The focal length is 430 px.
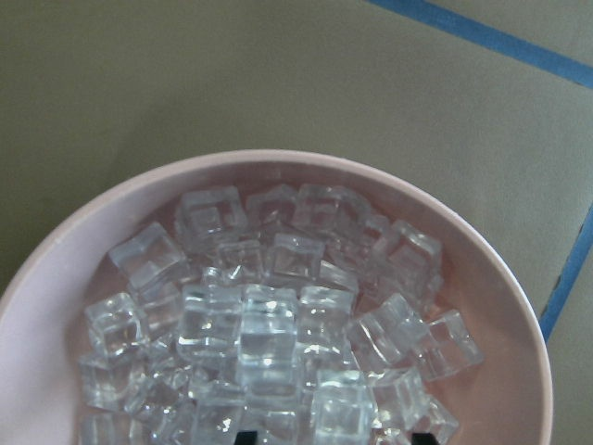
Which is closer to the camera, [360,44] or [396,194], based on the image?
[396,194]

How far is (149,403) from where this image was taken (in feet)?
0.64

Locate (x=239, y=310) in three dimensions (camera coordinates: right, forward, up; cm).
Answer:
(-2.3, 17.3, -3.6)

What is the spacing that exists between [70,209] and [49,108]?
53mm

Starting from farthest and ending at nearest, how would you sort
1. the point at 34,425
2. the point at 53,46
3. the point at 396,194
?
the point at 53,46
the point at 34,425
the point at 396,194

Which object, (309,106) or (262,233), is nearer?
(262,233)

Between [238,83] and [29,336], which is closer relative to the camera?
[29,336]

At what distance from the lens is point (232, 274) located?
0.619ft

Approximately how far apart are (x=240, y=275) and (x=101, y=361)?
0.07 m

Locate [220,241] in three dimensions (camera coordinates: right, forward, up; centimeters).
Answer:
(-3.3, 18.7, -0.9)

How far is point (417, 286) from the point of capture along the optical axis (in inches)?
7.24

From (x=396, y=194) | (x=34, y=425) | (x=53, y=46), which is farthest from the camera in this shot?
(x=53, y=46)

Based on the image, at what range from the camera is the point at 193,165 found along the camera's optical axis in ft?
0.43

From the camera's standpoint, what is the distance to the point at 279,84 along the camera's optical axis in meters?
0.22

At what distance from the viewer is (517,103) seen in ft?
0.76

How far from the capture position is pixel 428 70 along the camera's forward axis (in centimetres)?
22.5

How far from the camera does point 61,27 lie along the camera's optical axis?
21.4cm

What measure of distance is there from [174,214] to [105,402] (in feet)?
0.31

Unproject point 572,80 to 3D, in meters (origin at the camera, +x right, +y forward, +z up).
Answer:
(0.148, 0.230, 0.076)

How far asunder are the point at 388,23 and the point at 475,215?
0.372ft

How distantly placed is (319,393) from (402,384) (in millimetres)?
45

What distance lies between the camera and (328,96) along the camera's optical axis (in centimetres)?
22.5
